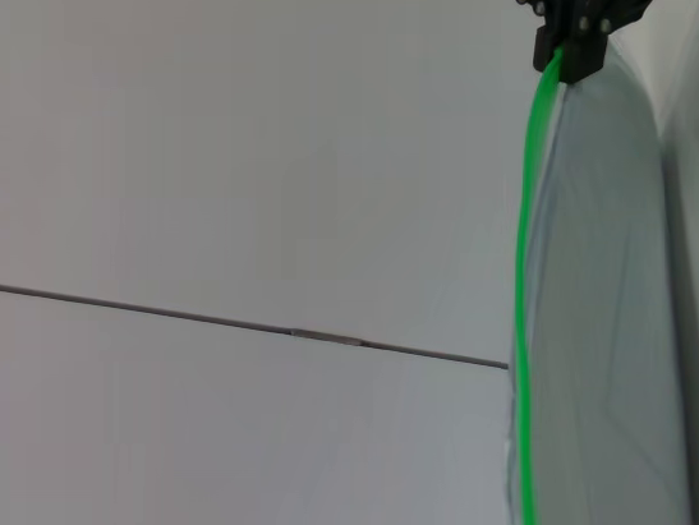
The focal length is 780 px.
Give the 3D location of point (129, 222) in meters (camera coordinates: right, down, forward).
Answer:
(-0.123, -0.022, 0.435)

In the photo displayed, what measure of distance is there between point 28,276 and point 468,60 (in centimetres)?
28.8

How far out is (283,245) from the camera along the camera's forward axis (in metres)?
0.453

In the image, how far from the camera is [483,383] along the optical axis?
481mm

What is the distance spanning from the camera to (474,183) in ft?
1.600

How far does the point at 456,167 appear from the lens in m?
0.482

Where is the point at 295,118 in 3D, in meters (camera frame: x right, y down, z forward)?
(-0.031, -0.085, 0.454)

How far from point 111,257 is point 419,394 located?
197 mm

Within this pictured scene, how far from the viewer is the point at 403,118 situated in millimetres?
470

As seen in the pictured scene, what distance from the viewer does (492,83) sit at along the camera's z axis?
48.8cm

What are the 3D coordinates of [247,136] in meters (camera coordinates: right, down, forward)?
(-0.059, -0.073, 0.449)

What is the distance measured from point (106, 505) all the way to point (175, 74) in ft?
0.788

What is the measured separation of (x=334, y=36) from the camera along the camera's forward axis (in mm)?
462

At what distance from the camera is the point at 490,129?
19.19 inches

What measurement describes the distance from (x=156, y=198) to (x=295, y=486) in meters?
0.181

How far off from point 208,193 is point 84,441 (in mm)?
152

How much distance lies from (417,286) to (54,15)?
0.260 m

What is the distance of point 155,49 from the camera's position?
17.33 inches
